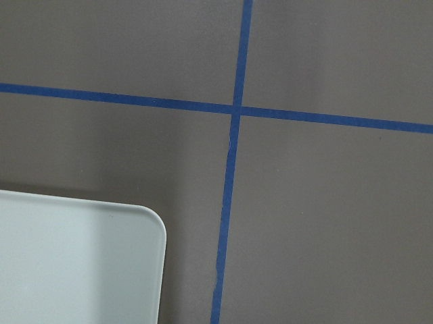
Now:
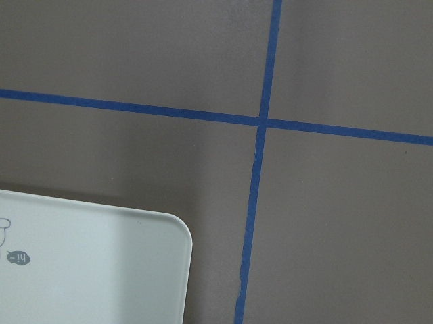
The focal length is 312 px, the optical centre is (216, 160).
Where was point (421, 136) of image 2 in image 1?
[394, 122]
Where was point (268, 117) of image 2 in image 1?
[242, 104]
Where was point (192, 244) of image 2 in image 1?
[166, 237]
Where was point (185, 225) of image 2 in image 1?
[158, 216]
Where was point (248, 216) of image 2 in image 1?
[224, 206]
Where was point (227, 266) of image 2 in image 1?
[203, 257]
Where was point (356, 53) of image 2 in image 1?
[330, 38]
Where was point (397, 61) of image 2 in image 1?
[371, 46]
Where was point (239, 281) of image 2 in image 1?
[215, 272]
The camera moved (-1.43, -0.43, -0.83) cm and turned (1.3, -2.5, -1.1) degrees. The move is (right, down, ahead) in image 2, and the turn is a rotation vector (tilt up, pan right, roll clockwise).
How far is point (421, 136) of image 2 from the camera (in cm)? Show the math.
Same point in image 1: (394, 122)
Lens distortion: small
With the camera's turn undone = (394, 122) rotated by (-1.3, 2.5, 1.1) degrees = (413, 132)
Shift in x = 413 − 421 = -8 px, too small to triangulate
Estimated depth ≈ 35.5 cm
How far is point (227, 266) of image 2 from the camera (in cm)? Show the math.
Same point in image 1: (203, 257)
Lens distortion: small
With the camera's turn undone = (203, 257) rotated by (-1.3, 2.5, 1.1) degrees = (215, 265)
Shift in x = 215 − 227 = -12 px
Pixels from centre = 215 − 216 = -1 px
Depth = (focal length × move right − pixels from centre × move ahead) / shift = (312 × (-1.43) − (-1) × (-0.83)) / (-12) = (-446.16 − 0.83) / (-12) = -446.99 / (-12) = 37.2 cm
